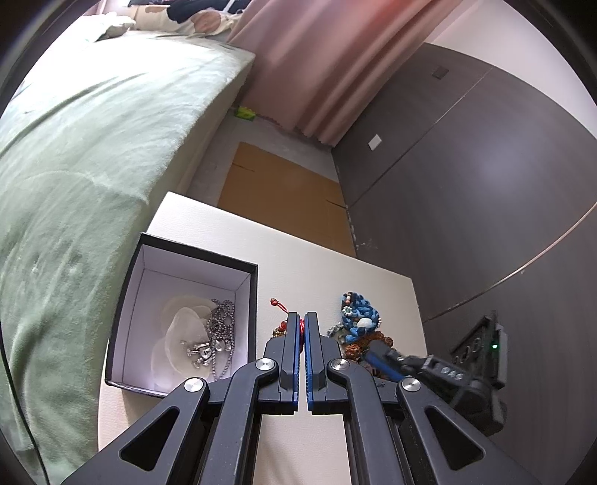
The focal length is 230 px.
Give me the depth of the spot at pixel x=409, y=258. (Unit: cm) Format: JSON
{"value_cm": 79.4}
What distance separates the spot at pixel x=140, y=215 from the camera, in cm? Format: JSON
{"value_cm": 21.6}
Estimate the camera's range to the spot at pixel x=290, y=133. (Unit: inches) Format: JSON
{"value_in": 55.6}
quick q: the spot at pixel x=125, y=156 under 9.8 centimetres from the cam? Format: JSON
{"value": false}
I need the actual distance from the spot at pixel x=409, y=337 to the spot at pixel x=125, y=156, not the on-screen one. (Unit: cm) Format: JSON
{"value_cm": 50.2}
